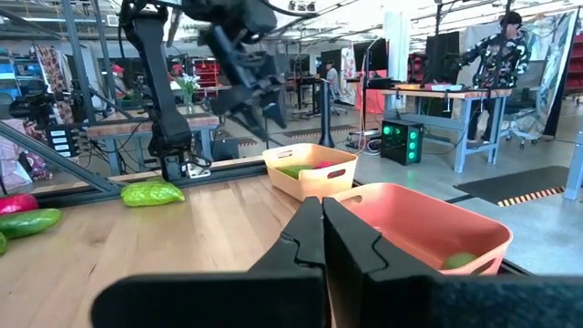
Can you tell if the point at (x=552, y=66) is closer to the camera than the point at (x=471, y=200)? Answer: No
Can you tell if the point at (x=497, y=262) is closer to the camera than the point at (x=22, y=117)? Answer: Yes
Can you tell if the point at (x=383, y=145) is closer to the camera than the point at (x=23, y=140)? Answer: No
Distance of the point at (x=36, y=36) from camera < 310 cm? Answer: No
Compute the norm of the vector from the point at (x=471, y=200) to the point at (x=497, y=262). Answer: 279 cm
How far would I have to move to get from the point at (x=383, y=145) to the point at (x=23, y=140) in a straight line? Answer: 390 cm
